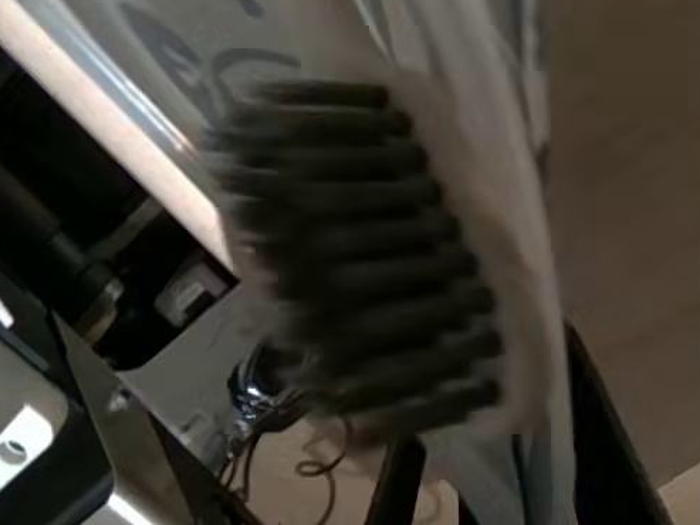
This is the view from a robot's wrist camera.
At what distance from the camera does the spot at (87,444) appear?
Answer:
0.392 m
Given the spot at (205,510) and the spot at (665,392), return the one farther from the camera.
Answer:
the spot at (205,510)
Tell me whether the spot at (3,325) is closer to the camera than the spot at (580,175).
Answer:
no
